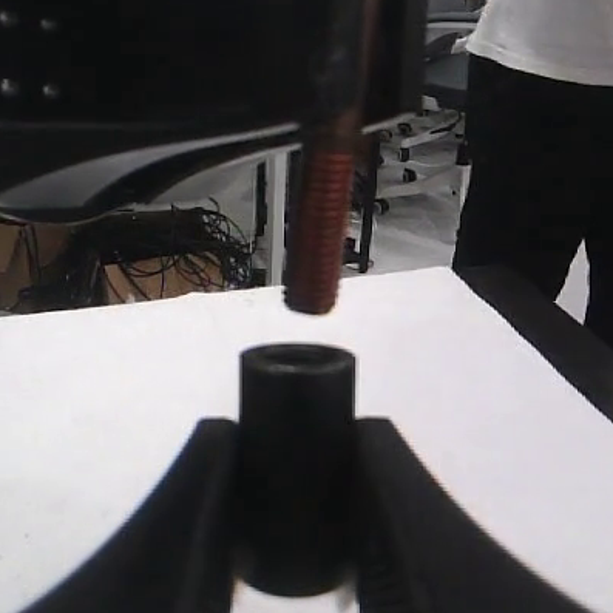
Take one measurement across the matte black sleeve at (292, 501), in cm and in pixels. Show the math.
True size: about 3.5 cm
Edge pixels: (292, 345), (292, 596)
Apparent size = 596 - 345 = 251 px
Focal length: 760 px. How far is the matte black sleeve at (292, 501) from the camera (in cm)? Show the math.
Depth = focal length * true size / apparent size = 760 * 3.5 / 251 = 10.6 cm
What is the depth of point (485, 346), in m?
0.712
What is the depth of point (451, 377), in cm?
66.4
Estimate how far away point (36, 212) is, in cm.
14.8
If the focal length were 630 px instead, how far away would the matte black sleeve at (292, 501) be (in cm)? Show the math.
Depth = focal length * true size / apparent size = 630 * 3.5 / 251 = 8.8 cm
